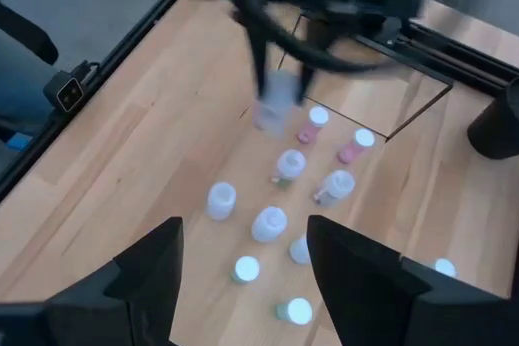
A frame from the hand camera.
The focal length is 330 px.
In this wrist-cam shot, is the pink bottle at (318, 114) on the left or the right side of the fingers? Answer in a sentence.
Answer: With respect to the fingers, the pink bottle at (318, 114) is located on the right.
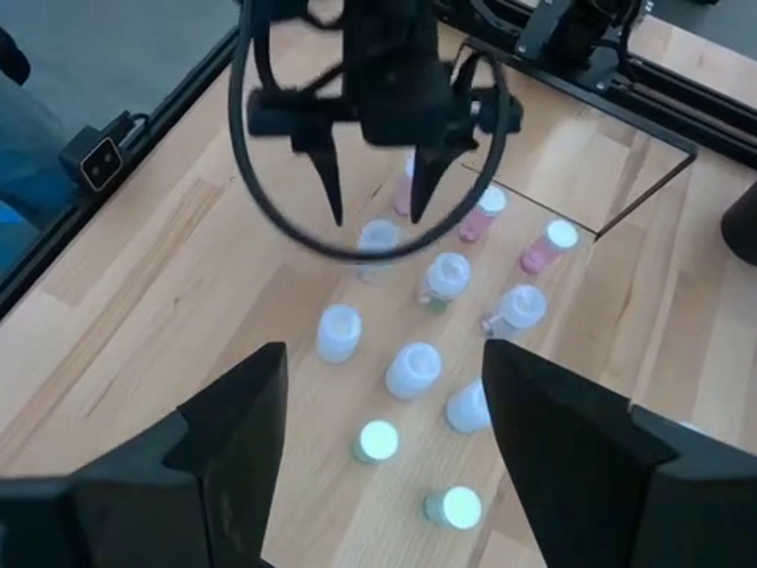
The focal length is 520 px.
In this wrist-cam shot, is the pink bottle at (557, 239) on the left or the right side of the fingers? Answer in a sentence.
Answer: With respect to the fingers, the pink bottle at (557, 239) is located on the right.
